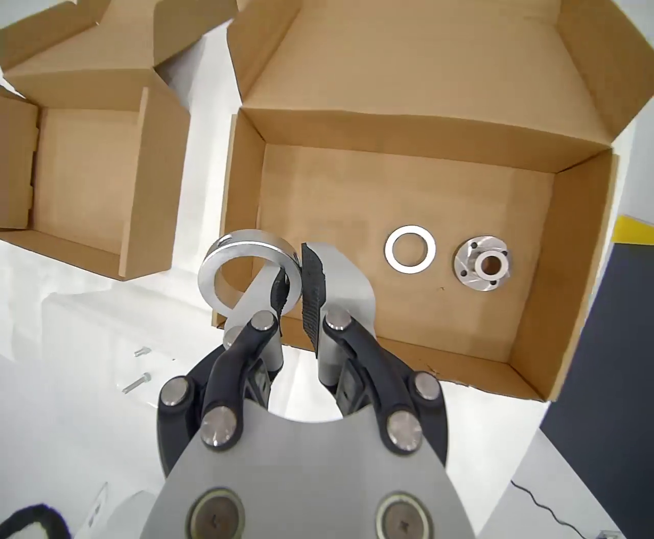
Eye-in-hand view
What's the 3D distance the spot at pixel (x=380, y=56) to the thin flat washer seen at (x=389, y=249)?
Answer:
roughly 7.5 inches
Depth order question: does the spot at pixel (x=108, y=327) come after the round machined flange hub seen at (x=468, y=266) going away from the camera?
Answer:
yes
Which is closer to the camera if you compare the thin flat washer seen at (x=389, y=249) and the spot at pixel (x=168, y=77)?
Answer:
the thin flat washer seen at (x=389, y=249)
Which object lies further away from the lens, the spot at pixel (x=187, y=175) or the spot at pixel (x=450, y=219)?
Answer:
the spot at pixel (x=187, y=175)
